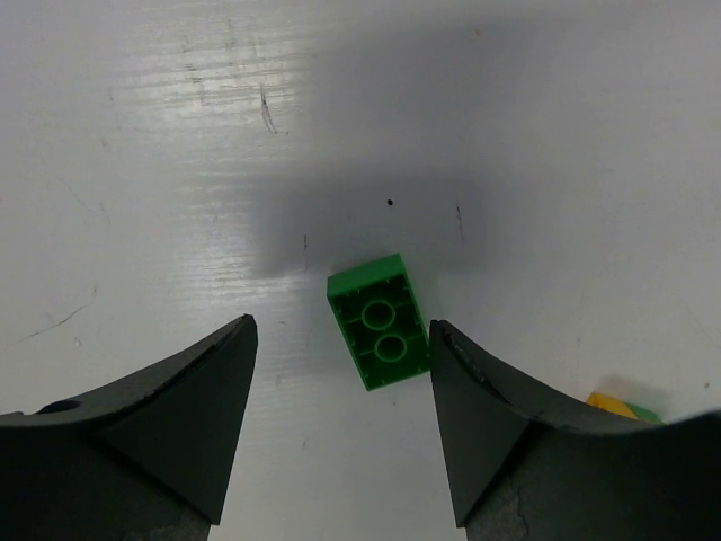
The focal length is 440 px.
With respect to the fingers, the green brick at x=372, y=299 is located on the right.
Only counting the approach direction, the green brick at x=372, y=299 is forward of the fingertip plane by 0.02 meters.
